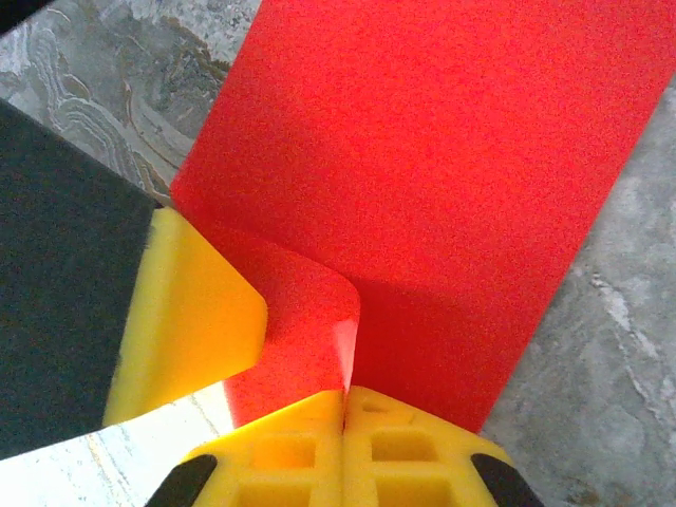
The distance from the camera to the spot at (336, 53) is 10.3cm.
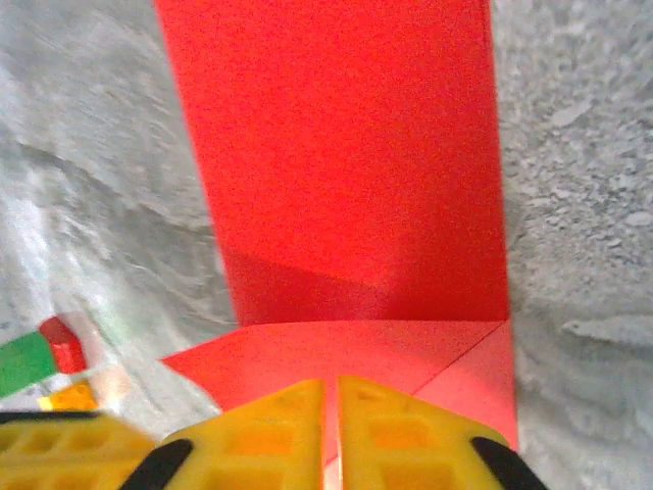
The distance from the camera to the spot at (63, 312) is 35.6cm.
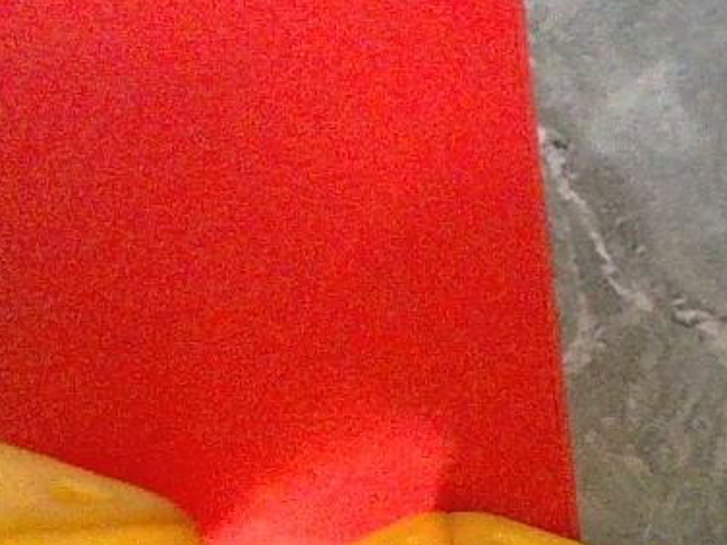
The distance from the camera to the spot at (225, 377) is 10.6cm.
